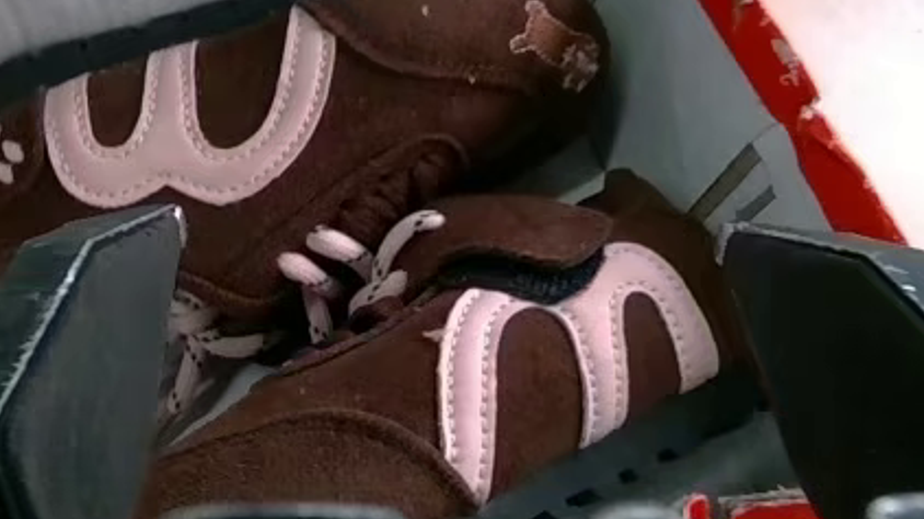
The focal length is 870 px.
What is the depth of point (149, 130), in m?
0.177
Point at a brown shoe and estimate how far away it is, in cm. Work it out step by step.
Pixel: (375, 82)
Edges: (201, 10), (363, 281)
Size in pixels = sqrt((363 - 201)^2 + (281 - 10)^2) = 316 px
Physical size ≈ 7.0 cm
Distance from the camera = focal length * physical size / size in pixels = 870 * 7.0 / 316 = 19.3 cm
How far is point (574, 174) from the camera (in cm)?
23.5
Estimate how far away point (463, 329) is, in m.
0.163
